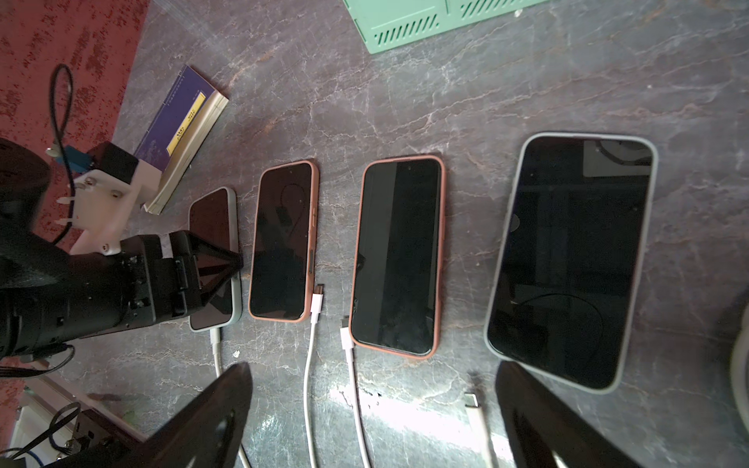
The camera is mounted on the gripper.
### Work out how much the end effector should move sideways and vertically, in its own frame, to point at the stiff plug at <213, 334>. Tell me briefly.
Move 17.2 centimeters to the left and 13.5 centimeters down.

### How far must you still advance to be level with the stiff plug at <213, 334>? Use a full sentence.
Moving straight along its axis, the tool tip reaches the level of the stiff plug at <213, 334> after 14.6 centimeters.

